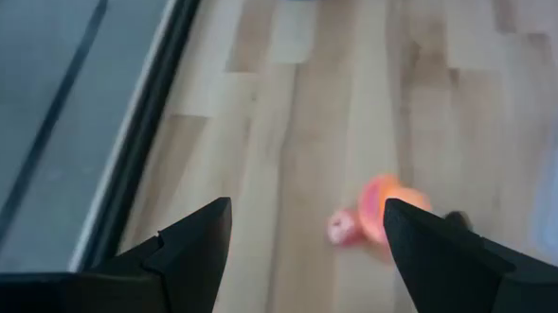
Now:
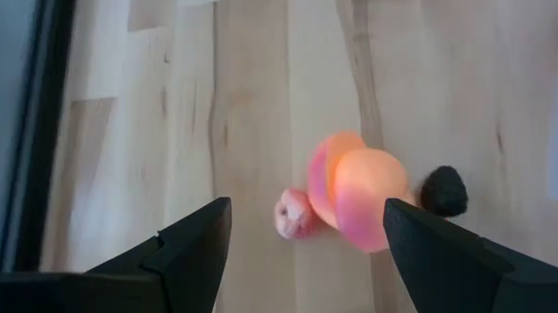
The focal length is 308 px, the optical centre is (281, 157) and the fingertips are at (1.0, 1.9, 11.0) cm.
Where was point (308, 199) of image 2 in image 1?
[358, 216]
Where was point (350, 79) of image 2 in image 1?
[393, 138]
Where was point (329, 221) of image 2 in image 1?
[372, 235]
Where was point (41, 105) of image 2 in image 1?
[149, 113]
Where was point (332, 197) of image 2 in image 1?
[378, 217]
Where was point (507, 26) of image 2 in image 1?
[512, 120]
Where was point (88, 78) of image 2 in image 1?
[188, 99]
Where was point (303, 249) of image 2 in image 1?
[343, 254]
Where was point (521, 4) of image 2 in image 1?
[523, 106]
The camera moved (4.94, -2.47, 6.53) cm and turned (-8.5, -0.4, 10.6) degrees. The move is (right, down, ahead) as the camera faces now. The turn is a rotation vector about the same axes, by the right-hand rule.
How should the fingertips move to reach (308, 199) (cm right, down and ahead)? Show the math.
Same point in image 1: (358, 216)
Lens distortion: small
Without the rotation = (358, 216) rotated by (8.5, 0.4, -10.6) degrees = (364, 155)
Shift in x = 364 - 308 = 56 px
Pixels from centre = 364 - 281 = 83 px
Depth = (focal length · move right - pixels from centre · move ahead) / shift = (308 · 4.94 - 83 · 6.53) / 56 = (1521.52 - 541.99) / 56 = 979.53 / 56 = 17.5 cm
Right of the camera = (x - centre x) · depth / focal length = (308 - 281) · 17.5 / 308 = 1.5 cm
Down from the camera = (y - centre y) · depth / focal length = (199 - 157) · 17.5 / 308 = 2.4 cm
From the fingertips = (right, down, depth) - fingertips = (1.5, 2.4, 17.5) - (1.0, 1.9, 11.0) = (0.5, 0.5, 6.5) cm
Would the fingertips close on that exact spot? no
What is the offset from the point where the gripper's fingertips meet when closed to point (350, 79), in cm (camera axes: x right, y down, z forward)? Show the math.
Same point in image 1: (393, 138)
Lens distortion: small
Without the rotation = (393, 138) rotated by (8.5, 0.4, -10.6) degrees = (388, 70)
Shift in x = 388 - 350 = 38 px
Pixels from centre = 388 - 281 = 107 px
Depth = (focal length · move right - pixels from centre · move ahead) / shift = (308 · 4.94 - 107 · 6.53) / 38 = (1521.52 - 698.71) / 38 = 822.81 / 38 = 21.7 cm
Right of the camera = (x - centre x) · depth / focal length = (350 - 281) · 21.7 / 308 = 4.9 cm
Down from the camera = (y - centre y) · depth / focal length = (79 - 157) · 21.7 / 308 = -5.5 cm
From the fingertips = (right, down, depth) - fingertips = (4.9, -5.5, 21.7) - (1.0, 1.9, 11.0) = (3.9, -7.4, 10.7) cm
Would the fingertips close on that exact spot? no
